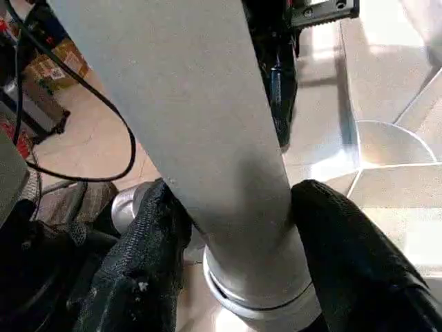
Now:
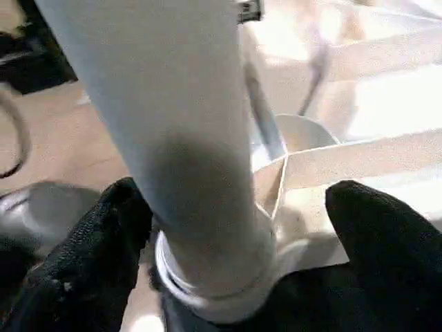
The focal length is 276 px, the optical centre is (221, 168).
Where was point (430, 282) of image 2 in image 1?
on the gripper
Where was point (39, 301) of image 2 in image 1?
on the gripper
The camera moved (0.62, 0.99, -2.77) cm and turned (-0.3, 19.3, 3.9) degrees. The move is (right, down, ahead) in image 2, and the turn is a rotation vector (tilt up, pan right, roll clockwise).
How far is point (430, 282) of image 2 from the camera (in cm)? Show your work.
Match in image 1: it moves with the camera, so can't triangulate
Depth by eye ≈ 5.7 cm
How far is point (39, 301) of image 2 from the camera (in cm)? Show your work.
Match in image 1: it moves with the camera, so can't triangulate
Depth by eye ≈ 5.2 cm
